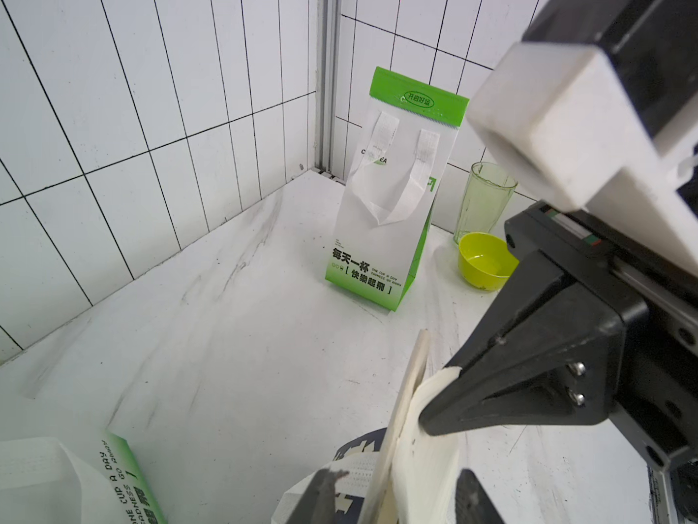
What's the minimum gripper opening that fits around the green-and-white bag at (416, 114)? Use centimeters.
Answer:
Looks like 11.8 centimeters.
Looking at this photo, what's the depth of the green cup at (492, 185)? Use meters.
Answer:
0.539 meters.
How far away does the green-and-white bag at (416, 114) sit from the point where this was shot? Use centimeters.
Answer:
It's 39.8 centimeters away.
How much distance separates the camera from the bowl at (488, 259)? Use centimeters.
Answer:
I'd say 61.0 centimeters.
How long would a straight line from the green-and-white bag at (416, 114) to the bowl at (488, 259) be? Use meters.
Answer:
My estimate is 0.296 meters.
